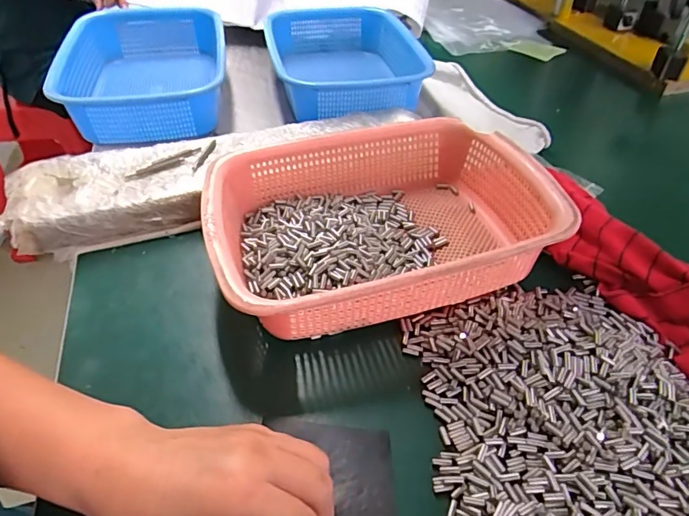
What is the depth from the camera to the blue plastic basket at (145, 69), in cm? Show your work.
Opposite edges: (44, 79), (224, 79)
True size across the view ≈ 25.1 cm
Apparent size = 224 - 44 = 180 px
Focal length ≈ 480 px
Depth = focal length * true size / apparent size = 480 * 25.1 / 180 = 66.9 cm
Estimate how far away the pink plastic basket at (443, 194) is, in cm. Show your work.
Opposite edges: (214, 275), (570, 196)
True size across the view ≈ 33.6 cm
Apparent size = sqrt((570 - 214)^2 + (275 - 196)^2) = 365 px
Depth = focal length * true size / apparent size = 480 * 33.6 / 365 = 44.2 cm
